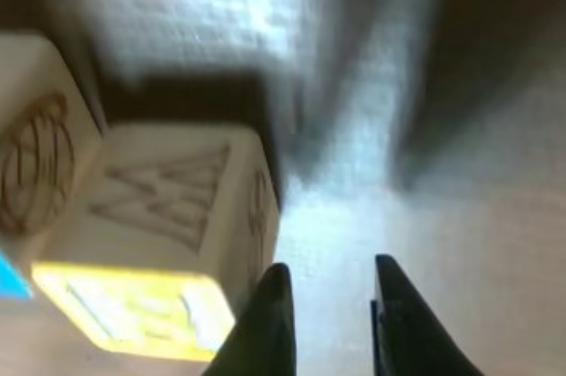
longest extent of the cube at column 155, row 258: 4.5 cm
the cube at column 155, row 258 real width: 3.2 cm
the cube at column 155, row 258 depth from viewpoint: 7.4 cm
